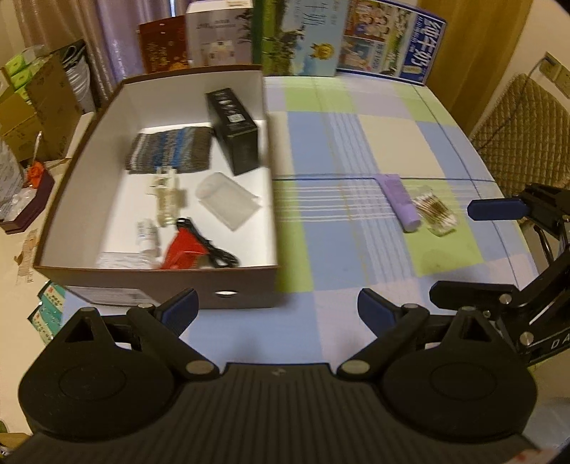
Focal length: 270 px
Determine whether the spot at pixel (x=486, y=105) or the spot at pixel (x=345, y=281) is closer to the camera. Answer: spot at pixel (x=345, y=281)
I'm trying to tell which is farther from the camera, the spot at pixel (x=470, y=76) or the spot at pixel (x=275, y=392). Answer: spot at pixel (x=470, y=76)
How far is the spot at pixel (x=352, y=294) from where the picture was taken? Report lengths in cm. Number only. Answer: 30
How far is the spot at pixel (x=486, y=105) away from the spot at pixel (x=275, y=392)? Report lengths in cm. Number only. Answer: 126
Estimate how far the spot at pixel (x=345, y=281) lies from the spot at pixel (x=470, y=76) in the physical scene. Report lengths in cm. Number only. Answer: 94
